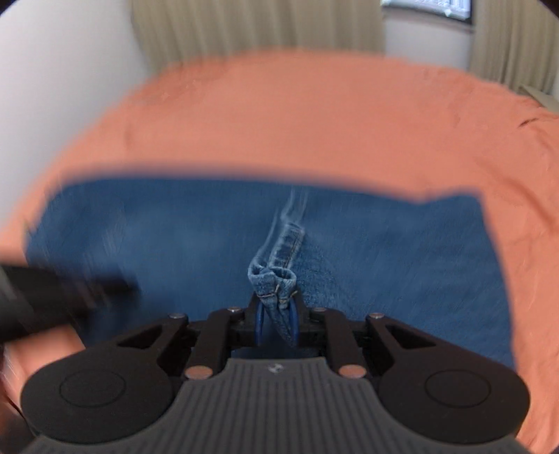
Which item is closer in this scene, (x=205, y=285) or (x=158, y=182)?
(x=205, y=285)

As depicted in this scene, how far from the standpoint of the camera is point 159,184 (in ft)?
0.936

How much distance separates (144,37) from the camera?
44.24 inches

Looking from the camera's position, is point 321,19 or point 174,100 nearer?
point 174,100

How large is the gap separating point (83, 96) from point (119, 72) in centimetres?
31.0

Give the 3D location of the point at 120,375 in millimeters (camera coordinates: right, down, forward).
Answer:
(-41, 35, 49)

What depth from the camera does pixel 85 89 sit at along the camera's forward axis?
35.15 inches

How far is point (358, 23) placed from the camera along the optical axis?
825mm

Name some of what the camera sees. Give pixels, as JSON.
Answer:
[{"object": "bunched hem cuffs", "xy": [274, 279]}]

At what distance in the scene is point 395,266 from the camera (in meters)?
0.203

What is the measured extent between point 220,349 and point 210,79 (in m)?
0.682

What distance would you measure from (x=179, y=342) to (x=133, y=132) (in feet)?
1.665

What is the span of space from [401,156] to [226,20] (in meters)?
1.382

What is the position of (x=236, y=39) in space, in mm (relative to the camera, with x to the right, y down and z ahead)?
(-256, -1090, 1118)

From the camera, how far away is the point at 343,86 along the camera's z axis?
43.8 centimetres

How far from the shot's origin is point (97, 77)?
3.075 ft

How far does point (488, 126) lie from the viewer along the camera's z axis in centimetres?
33.1

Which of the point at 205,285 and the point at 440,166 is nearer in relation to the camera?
the point at 205,285
